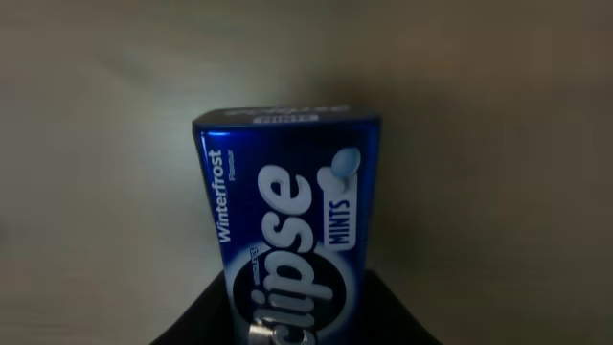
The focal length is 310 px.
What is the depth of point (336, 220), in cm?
6.9
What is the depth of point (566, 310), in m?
0.169
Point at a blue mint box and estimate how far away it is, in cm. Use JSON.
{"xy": [286, 207], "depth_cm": 6.9}
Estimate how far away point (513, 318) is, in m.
0.169
